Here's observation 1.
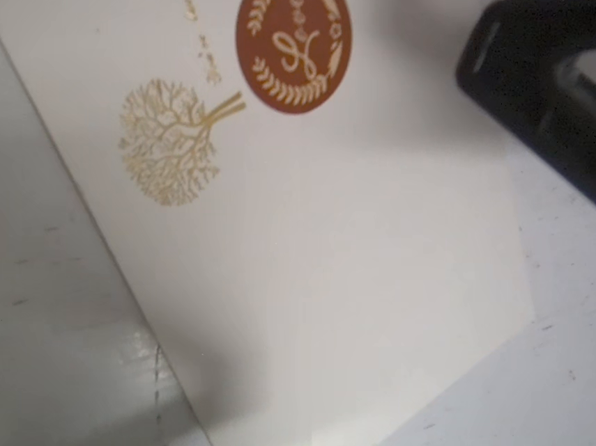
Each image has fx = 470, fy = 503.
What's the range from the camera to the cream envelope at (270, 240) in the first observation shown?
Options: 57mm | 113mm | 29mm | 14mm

113mm

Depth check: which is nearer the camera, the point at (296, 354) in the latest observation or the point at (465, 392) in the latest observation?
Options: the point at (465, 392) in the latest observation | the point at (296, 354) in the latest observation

the point at (296, 354) in the latest observation

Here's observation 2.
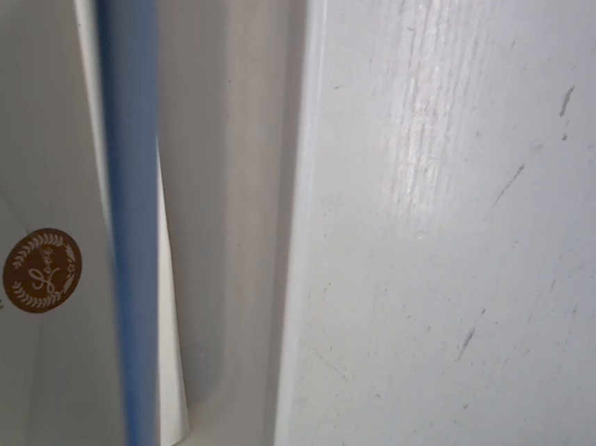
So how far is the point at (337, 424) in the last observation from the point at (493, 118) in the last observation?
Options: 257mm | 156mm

156mm

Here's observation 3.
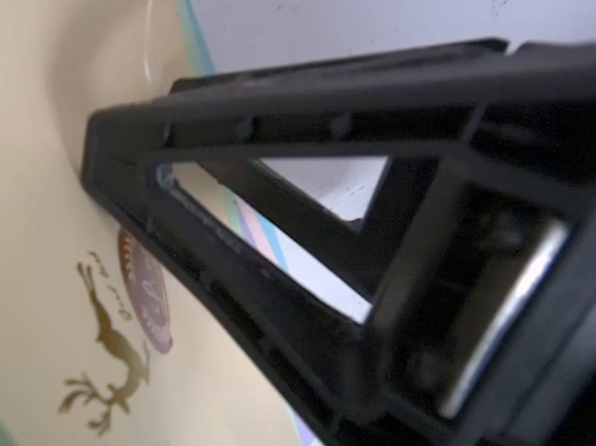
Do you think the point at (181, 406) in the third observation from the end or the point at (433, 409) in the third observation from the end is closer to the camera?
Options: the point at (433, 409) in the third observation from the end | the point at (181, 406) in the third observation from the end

the point at (181, 406) in the third observation from the end

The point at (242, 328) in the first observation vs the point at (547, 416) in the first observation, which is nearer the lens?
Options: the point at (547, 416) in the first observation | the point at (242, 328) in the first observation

the point at (242, 328) in the first observation

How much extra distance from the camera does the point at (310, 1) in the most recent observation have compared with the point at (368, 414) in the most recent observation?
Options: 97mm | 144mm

97mm

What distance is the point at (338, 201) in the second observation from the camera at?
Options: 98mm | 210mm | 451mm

210mm

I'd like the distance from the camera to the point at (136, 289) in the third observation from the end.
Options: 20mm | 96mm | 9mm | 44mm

96mm

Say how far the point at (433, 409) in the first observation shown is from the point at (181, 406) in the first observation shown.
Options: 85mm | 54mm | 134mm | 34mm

85mm

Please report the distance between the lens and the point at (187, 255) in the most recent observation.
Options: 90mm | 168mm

90mm

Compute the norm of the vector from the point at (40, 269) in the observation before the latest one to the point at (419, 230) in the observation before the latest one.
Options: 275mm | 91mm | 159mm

159mm

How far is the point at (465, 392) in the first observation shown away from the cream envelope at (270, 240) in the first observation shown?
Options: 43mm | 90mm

90mm

